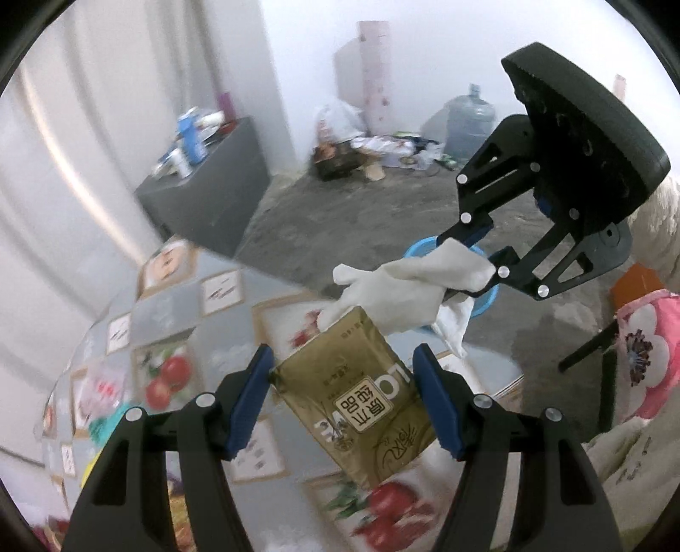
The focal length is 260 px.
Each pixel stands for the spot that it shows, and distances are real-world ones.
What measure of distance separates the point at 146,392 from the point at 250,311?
19.1 centimetres

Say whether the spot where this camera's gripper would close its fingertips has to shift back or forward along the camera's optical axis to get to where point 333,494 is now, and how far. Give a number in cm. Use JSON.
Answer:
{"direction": "forward", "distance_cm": 6.3}

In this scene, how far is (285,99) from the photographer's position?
96.2 cm

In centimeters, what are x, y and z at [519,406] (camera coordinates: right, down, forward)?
(19.4, 12.8, 21.5)

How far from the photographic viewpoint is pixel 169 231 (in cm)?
88.4

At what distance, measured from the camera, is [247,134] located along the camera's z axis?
3.182ft

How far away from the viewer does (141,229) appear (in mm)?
809

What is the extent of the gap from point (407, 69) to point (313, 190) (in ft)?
2.826

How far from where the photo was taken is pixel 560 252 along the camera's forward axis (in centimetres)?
87.5

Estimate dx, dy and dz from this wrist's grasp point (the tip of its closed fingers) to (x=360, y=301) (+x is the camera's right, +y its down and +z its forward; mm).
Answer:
(12, -27, 20)

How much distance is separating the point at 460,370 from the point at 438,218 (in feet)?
2.892

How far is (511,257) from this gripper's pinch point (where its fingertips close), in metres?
0.114

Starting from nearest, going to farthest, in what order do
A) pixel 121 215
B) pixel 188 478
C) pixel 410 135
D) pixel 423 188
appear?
pixel 188 478, pixel 121 215, pixel 423 188, pixel 410 135

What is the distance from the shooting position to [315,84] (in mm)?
1076

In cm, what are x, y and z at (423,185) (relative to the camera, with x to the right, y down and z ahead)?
(39.3, -48.8, 113.4)

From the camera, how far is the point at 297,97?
3.333 ft

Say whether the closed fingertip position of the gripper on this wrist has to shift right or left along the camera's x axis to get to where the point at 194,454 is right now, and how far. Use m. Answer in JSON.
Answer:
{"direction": "left", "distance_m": 0.037}

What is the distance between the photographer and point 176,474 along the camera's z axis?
19.9 centimetres

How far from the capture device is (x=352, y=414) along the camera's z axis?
0.100 m

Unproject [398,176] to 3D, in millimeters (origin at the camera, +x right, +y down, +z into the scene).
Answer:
(286, -554, 1193)

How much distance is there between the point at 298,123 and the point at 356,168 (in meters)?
0.382

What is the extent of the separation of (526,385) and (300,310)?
2.484ft

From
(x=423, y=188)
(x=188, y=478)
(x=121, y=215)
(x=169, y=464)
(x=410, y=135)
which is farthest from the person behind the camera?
(x=410, y=135)

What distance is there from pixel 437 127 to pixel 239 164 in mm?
1106

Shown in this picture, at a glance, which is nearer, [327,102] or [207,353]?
[207,353]

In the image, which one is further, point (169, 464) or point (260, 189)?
point (260, 189)

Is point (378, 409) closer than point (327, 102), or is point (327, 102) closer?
point (378, 409)
